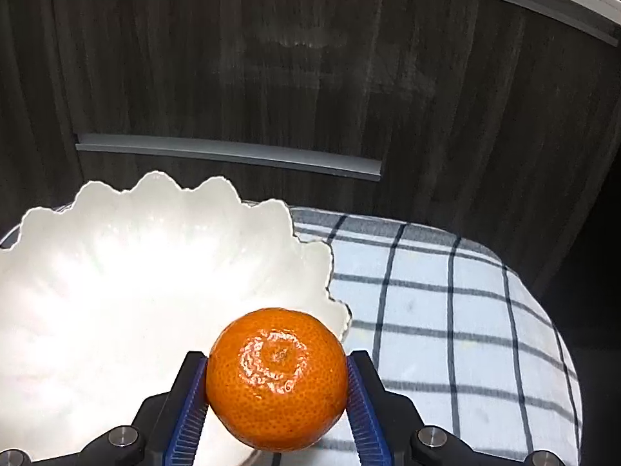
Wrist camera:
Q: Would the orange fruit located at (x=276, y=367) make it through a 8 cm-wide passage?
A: Yes
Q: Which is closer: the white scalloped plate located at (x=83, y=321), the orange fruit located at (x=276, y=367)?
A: The orange fruit
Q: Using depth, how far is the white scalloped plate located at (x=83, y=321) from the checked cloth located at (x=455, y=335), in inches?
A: 12.2 in
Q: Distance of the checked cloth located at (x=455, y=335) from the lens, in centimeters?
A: 30.7 cm
